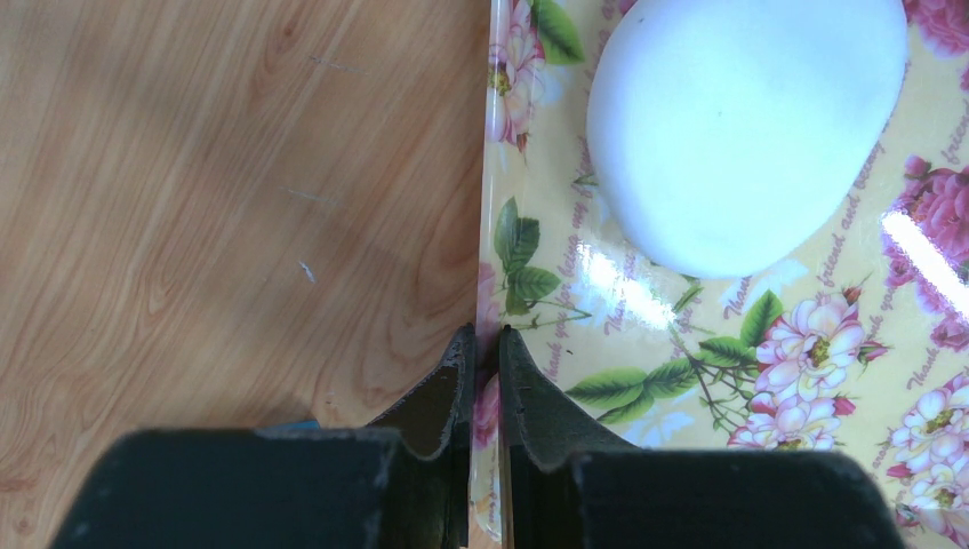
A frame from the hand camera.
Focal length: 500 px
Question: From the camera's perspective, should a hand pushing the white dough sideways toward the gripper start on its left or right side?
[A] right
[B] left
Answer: [A] right

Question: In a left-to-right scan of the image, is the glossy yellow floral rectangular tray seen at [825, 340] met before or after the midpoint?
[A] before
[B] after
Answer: [B] after

